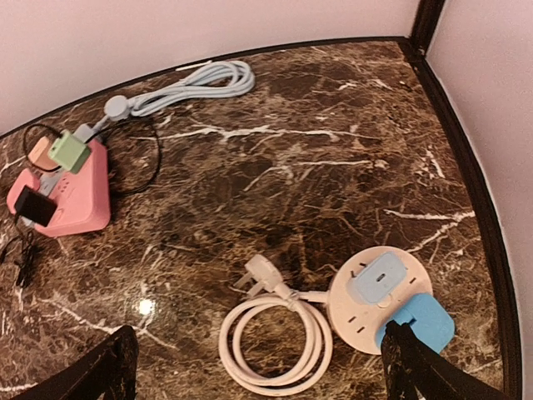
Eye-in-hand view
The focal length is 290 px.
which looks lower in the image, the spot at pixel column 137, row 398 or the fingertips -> the spot at pixel column 137, row 398
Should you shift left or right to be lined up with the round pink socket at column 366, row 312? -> right
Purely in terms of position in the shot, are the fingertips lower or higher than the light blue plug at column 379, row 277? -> lower
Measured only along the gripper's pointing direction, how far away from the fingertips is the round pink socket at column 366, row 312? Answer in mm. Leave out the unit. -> 100
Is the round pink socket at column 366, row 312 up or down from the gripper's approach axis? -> down
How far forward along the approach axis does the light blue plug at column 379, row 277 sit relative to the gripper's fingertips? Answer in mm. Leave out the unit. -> 92
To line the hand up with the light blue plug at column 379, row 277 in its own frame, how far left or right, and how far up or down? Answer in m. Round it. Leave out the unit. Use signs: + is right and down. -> 0.09, 0.05
